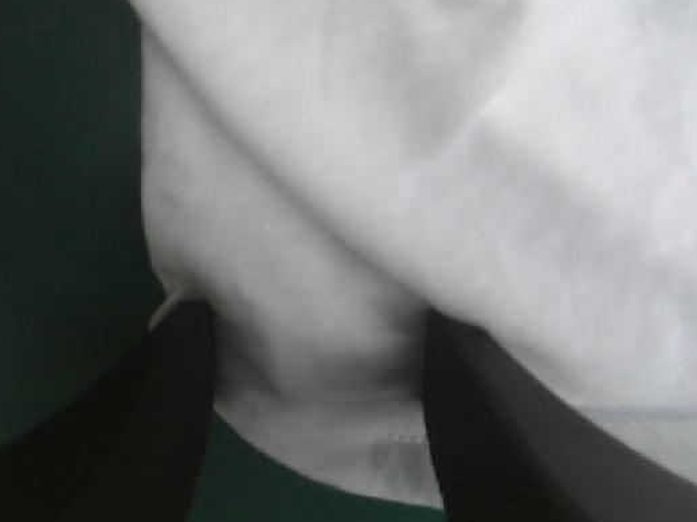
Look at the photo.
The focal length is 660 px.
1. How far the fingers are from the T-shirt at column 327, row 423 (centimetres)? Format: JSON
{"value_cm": 1.4}
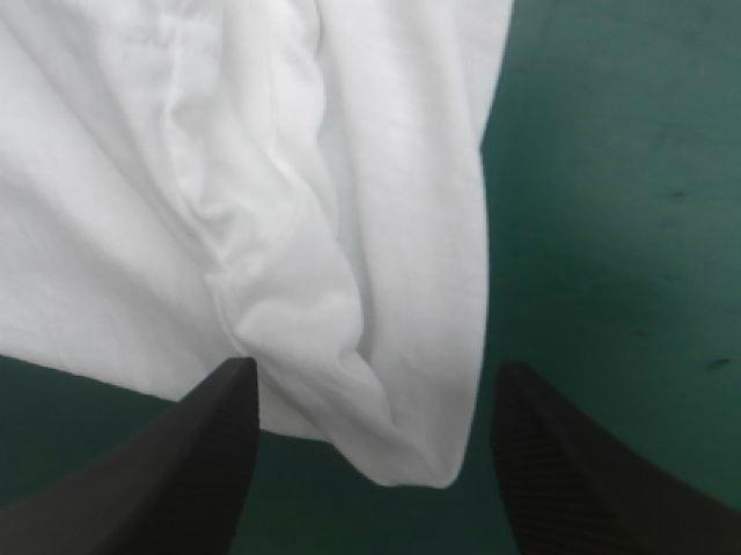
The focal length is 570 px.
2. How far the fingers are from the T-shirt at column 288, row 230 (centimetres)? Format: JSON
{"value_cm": 4.2}
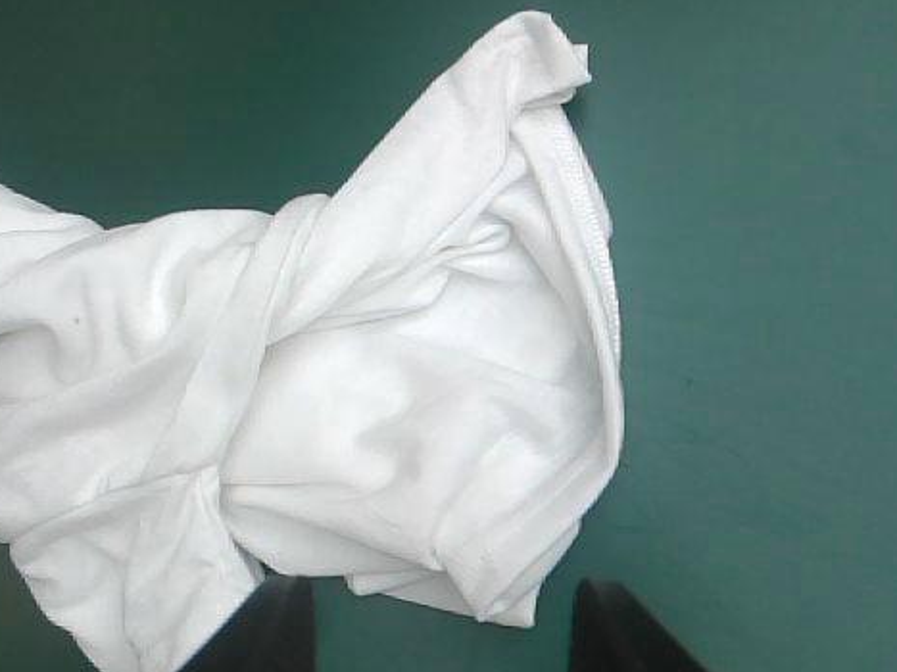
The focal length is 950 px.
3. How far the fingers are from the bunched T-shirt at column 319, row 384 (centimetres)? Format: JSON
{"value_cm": 22.6}
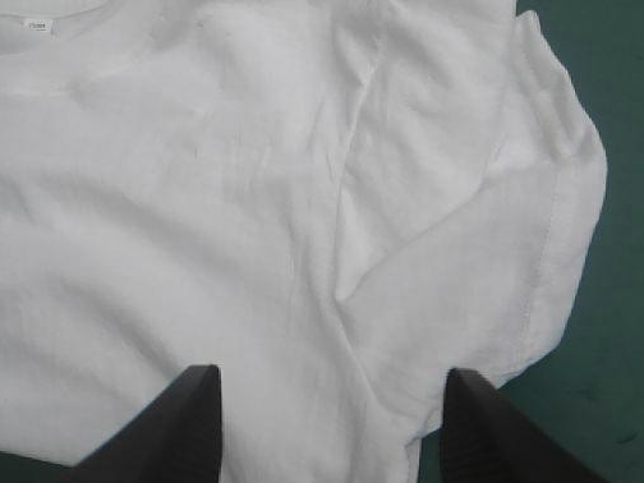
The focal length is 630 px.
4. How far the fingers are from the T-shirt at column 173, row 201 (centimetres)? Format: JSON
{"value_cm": 18.9}
